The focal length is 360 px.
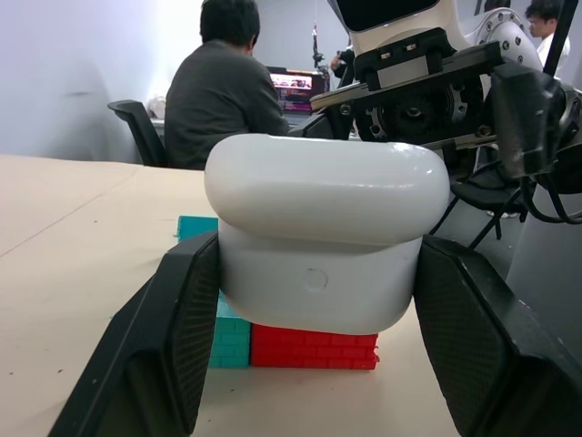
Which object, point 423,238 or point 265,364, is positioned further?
point 265,364

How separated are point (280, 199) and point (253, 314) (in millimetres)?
34

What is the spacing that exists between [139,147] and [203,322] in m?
0.988

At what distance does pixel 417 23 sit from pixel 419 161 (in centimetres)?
10.4

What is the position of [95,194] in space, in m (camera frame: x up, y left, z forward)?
(0.036, 0.278, 0.513)

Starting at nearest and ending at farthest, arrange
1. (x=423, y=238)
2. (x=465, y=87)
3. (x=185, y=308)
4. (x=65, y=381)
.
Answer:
1. (x=185, y=308)
2. (x=423, y=238)
3. (x=465, y=87)
4. (x=65, y=381)

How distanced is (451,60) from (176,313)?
0.143 metres

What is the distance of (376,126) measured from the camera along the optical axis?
0.171m

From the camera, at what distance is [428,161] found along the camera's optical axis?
7.8 centimetres

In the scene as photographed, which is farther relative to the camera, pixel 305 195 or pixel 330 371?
pixel 330 371

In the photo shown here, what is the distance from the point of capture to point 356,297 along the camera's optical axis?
0.286ft

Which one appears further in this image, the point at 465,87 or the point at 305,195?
the point at 465,87

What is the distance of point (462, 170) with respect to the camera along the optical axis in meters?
0.166

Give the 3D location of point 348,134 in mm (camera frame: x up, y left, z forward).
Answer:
(43, -30, 180)

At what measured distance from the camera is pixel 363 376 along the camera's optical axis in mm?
218

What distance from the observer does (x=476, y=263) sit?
2.97 inches

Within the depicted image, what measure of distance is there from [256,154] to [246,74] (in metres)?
1.059

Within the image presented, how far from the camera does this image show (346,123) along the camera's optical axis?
175mm

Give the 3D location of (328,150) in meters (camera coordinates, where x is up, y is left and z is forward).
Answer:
(0.015, -0.009, 0.079)

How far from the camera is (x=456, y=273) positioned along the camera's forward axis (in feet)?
0.243

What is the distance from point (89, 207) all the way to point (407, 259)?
472 mm

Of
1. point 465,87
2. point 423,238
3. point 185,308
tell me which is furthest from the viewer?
point 465,87

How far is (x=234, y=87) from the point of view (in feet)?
3.435
